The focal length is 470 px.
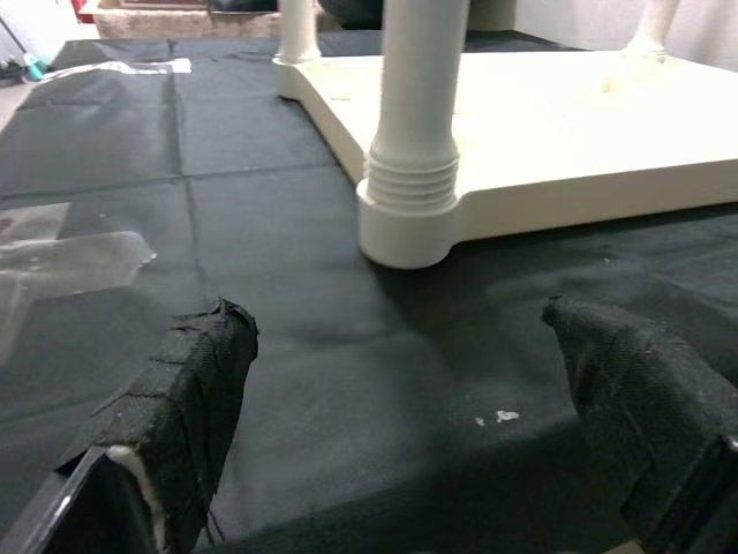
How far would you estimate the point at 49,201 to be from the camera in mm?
314

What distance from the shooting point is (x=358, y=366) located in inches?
8.02

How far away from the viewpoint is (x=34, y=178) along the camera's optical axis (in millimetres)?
342

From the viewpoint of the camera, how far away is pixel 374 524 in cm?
15.9

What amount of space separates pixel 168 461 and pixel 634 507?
0.073 m

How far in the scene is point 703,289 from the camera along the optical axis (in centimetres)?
25.2

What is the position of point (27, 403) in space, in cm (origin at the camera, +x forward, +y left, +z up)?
(18.0, 13.3, -5.1)

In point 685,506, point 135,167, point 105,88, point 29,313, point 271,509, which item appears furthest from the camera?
point 105,88

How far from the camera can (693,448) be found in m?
0.062

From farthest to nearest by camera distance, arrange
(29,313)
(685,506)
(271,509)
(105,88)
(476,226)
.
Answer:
(105,88), (476,226), (29,313), (271,509), (685,506)

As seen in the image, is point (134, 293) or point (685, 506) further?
point (134, 293)

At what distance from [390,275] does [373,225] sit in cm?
2.9

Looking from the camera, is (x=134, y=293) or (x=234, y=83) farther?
(x=234, y=83)

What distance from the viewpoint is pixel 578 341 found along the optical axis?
0.092 metres

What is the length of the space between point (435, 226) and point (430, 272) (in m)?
0.026

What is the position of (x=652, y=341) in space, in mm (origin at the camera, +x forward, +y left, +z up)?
(75, -47, -11)

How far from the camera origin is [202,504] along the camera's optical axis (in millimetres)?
75

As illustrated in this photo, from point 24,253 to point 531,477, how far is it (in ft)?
0.947

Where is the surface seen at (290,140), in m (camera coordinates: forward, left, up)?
(0.413, 0.068, 0.119)

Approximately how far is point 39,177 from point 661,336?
1.327ft

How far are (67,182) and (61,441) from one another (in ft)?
0.778

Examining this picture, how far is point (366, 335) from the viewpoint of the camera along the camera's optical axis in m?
0.220
